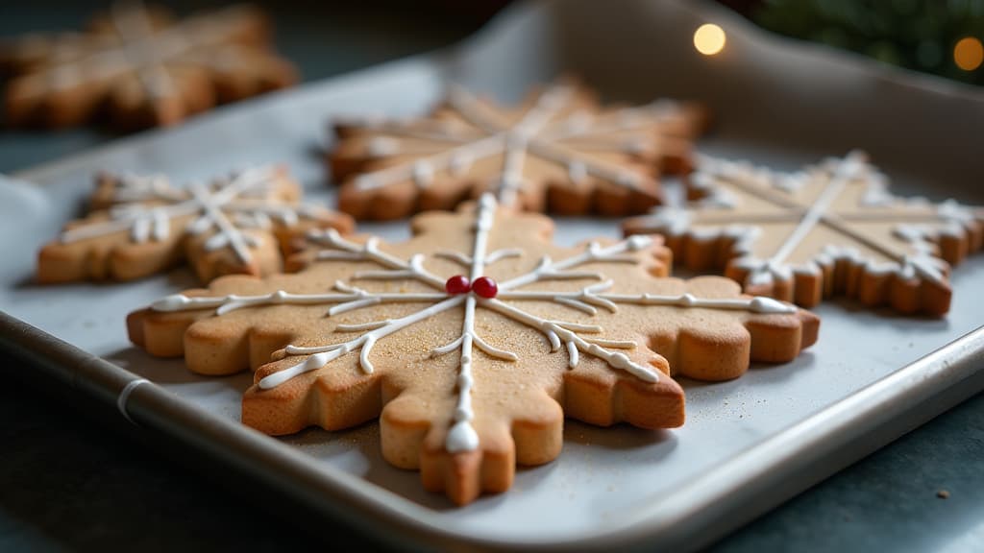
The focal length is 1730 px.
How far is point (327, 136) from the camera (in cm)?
40.1
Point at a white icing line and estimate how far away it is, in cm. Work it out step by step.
Position in the image: (468, 336)
Opposite edges: (458, 451), (486, 194)
Span in the image = sqrt((486 - 458)^2 + (451 - 194)^2) = 259 px
Actual span: about 4.0 cm
Distance from the camera = focal length * actual span / span in the image = 1730 * 4.0 / 259 = 26.7 cm
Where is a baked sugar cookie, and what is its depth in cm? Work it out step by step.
Position in the image: (472, 343)
Opposite edges: (136, 343), (816, 332)
Span in the image = sqrt((816 - 136)^2 + (343 - 332)^2) = 680 px
Actual span: about 11.2 cm
Distance from the camera = focal length * actual span / span in the image = 1730 * 11.2 / 680 = 28.5 cm
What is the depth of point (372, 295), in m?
0.295
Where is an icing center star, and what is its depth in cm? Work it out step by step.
Position in the image: (472, 302)
Opposite edges: (152, 307), (791, 307)
Span in the image = 791 - 152 = 639 px
Actual span: about 10.8 cm
Distance from the camera = focal length * actual span / span in the image = 1730 * 10.8 / 639 = 29.2 cm
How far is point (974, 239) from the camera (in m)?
0.330
